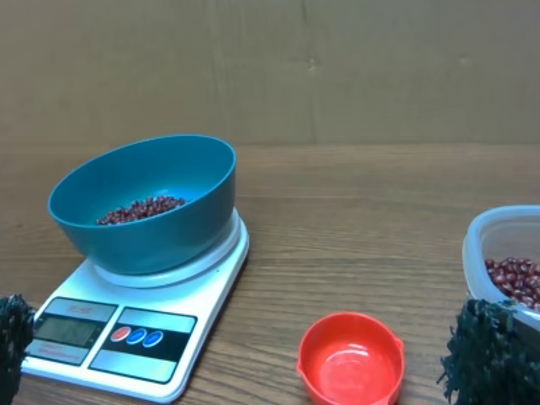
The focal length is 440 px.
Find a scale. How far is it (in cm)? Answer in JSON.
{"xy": [124, 324], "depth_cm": 34.0}
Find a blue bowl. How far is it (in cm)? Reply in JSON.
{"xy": [182, 164], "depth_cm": 46.6}
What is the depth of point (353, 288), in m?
0.366
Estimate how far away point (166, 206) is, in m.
0.444
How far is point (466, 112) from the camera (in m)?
0.561
